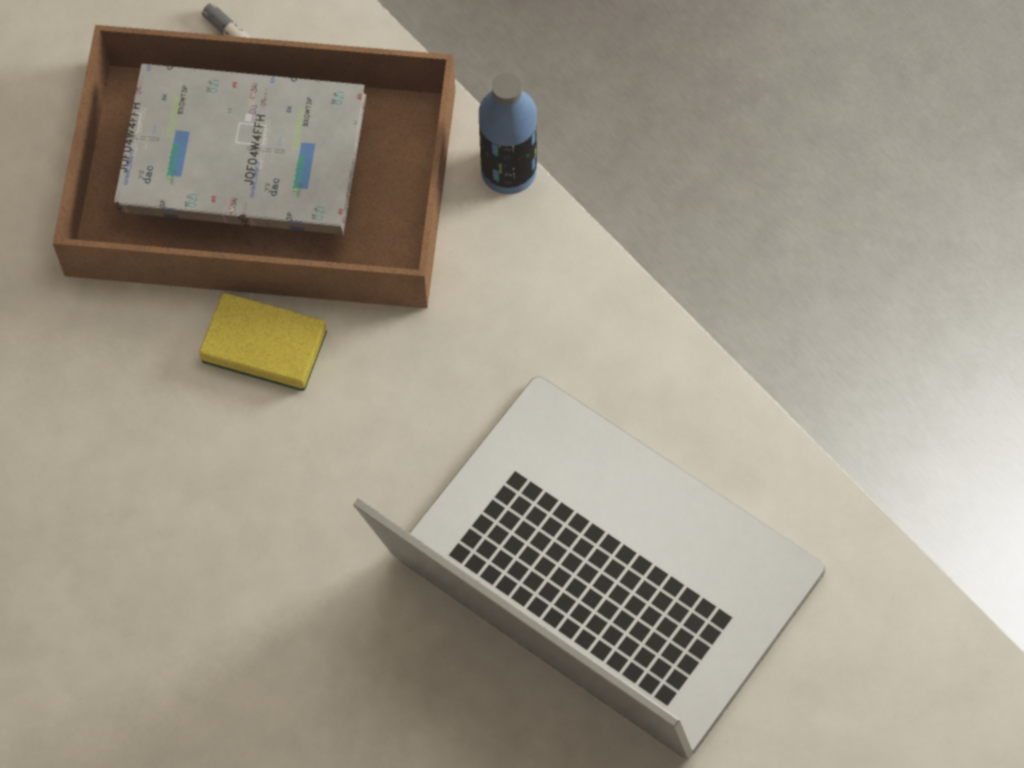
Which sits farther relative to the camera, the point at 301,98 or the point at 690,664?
the point at 301,98

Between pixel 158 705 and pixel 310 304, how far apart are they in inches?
17.75

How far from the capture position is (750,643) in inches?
102.31

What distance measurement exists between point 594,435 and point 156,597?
46.4 cm

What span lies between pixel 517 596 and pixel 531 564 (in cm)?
3.6

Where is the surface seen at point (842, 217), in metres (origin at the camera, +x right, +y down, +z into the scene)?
(0.478, -0.241, 3.871)

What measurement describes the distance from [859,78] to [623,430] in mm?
1424

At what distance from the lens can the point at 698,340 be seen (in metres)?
2.745

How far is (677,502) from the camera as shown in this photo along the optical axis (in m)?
2.660

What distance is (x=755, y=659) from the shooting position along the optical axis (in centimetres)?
259.2

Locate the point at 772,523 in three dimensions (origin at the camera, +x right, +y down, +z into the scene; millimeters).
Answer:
(259, 139, 2662)

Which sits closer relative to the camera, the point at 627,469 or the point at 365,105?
the point at 627,469

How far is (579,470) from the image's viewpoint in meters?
2.675

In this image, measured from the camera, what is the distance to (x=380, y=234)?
9.173 ft

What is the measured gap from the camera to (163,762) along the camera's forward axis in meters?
2.569

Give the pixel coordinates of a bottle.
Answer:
(508, 136)

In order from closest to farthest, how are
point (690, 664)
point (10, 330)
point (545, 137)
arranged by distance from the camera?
point (690, 664) < point (10, 330) < point (545, 137)

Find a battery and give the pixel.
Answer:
[222, 21]

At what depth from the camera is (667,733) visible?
2445 mm
